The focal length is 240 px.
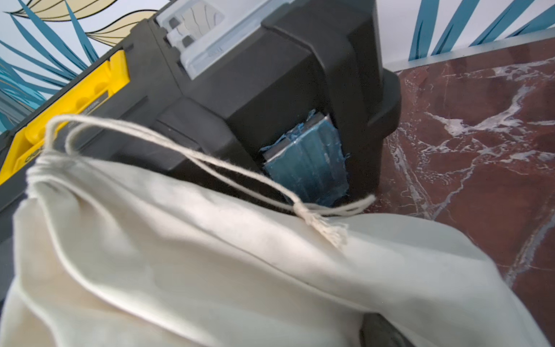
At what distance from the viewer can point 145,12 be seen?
35.4 centimetres

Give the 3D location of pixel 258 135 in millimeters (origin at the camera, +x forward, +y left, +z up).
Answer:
(136, 11, 19)

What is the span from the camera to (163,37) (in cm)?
18.2

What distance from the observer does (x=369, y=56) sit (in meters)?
0.14

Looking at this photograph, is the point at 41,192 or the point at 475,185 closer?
the point at 41,192

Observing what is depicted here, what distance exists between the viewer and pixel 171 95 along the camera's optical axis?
12.9cm

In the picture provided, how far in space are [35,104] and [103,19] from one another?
37.3cm

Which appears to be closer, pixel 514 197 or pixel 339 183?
pixel 339 183

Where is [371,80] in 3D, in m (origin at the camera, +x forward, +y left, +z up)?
(0.148, -0.053, 0.050)

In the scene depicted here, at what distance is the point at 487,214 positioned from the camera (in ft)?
0.70

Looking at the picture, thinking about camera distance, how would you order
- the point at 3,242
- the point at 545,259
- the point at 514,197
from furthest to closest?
1. the point at 514,197
2. the point at 545,259
3. the point at 3,242

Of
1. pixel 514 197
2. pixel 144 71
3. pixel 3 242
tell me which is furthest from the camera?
pixel 514 197

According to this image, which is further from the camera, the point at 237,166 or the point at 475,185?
the point at 475,185

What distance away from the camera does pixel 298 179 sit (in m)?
0.15

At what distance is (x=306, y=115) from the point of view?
145mm

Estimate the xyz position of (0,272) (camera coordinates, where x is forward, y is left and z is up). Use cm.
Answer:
(11.6, 14.7, -4.9)

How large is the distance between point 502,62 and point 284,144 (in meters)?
0.29

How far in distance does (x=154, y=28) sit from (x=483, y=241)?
1.029 ft

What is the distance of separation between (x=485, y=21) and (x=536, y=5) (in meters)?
0.04

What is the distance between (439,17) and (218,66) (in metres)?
0.32

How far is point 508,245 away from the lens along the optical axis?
199 millimetres

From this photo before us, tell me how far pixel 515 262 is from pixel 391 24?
0.28 m

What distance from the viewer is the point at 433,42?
1.120 ft
